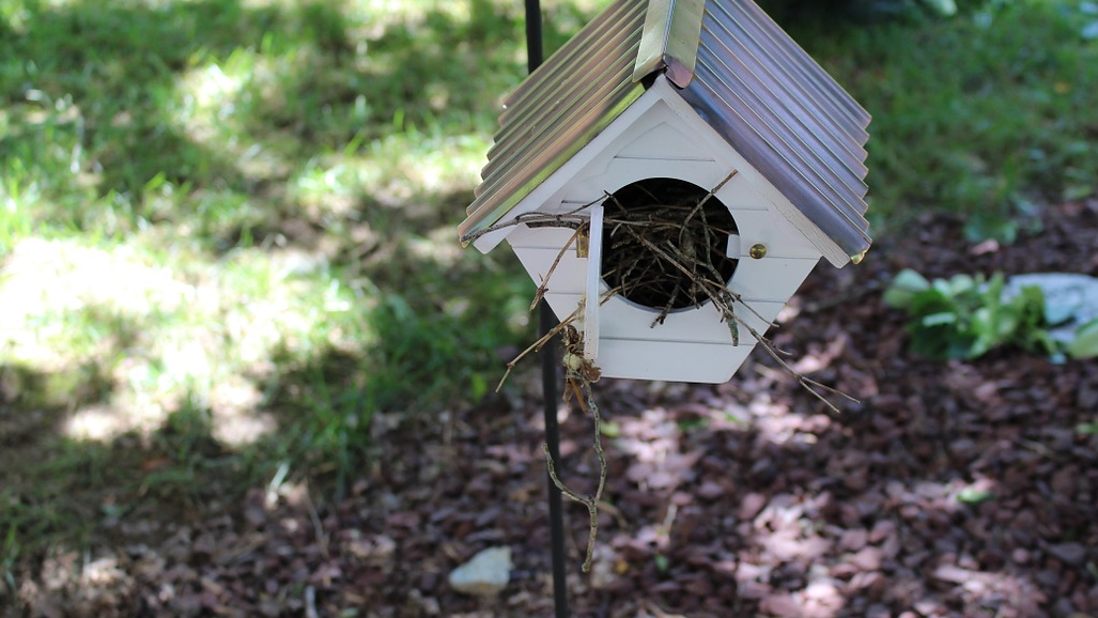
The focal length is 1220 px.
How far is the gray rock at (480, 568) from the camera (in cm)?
296.9
